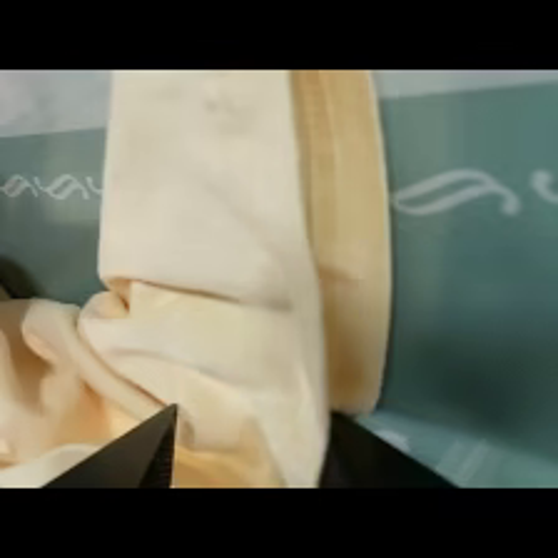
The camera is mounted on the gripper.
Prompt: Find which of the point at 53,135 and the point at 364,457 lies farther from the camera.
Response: The point at 53,135

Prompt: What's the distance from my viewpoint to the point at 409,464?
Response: 14 cm

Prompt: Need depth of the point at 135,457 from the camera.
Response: 15 cm

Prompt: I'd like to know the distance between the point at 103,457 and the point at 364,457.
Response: 7 cm

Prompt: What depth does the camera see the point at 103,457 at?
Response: 15 cm

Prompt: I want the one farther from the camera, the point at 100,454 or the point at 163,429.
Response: The point at 163,429

